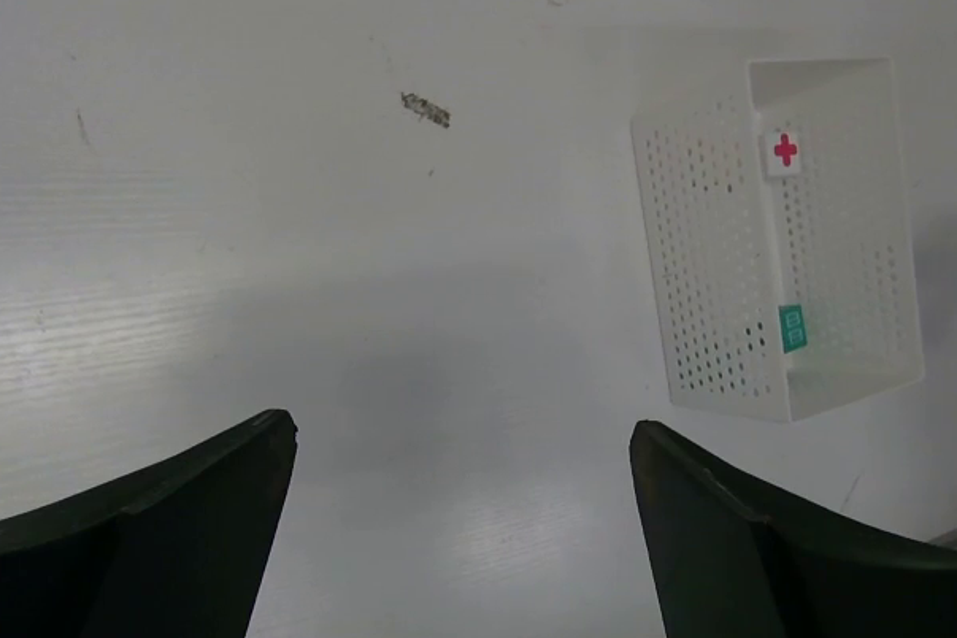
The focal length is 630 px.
How far are the fingers' ends from the red cross?
39.5 cm
